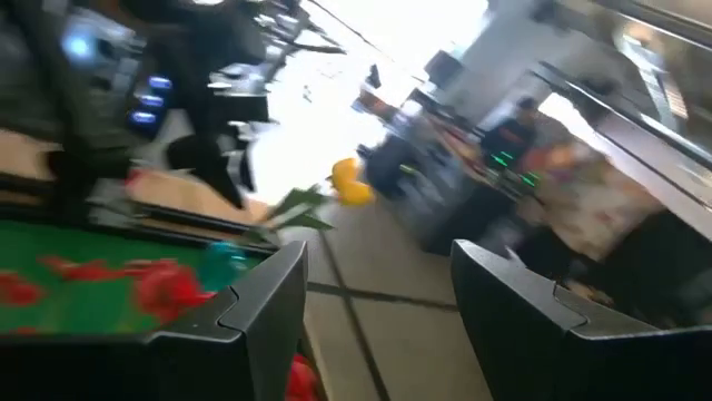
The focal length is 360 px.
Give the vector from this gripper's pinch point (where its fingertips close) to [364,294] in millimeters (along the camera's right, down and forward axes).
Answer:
(53, 603, 2219)

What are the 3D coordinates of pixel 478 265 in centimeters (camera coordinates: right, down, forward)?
(3.1, 1.7, 8.9)

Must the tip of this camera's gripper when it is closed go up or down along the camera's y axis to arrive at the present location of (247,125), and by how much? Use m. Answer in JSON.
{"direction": "up", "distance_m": 0.110}

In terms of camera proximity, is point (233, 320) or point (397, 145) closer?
point (233, 320)

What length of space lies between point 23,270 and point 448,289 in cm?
306.3

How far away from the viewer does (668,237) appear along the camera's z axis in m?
3.752

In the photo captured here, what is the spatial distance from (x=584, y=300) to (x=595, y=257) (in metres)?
5.010

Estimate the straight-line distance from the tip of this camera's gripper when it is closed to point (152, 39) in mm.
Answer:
413

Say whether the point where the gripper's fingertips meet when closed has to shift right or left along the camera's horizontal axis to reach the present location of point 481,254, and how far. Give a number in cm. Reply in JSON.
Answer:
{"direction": "right", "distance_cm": 2.2}

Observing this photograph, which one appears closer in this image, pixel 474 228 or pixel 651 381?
pixel 651 381

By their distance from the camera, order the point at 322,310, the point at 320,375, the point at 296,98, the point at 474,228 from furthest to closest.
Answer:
the point at 296,98 > the point at 474,228 > the point at 322,310 > the point at 320,375

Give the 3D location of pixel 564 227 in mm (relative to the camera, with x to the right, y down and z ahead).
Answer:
(2665, 382, 4568)

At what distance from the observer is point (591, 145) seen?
14.474ft

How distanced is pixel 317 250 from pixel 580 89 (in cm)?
432.9

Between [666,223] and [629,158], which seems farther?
[629,158]

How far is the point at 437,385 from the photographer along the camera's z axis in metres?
2.121

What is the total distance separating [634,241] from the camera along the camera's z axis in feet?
12.870

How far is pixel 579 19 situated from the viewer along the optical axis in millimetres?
4654

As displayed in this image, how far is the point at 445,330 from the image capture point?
262.8cm

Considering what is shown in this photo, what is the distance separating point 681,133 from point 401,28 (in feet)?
11.492

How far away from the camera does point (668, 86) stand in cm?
413.6

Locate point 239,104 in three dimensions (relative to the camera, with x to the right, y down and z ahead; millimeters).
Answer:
(-134, -109, 424)

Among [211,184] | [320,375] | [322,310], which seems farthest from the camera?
[322,310]

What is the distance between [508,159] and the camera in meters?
3.715

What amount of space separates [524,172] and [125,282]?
3922mm

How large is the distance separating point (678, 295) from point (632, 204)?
107.5 cm

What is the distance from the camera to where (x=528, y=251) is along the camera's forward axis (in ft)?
15.598
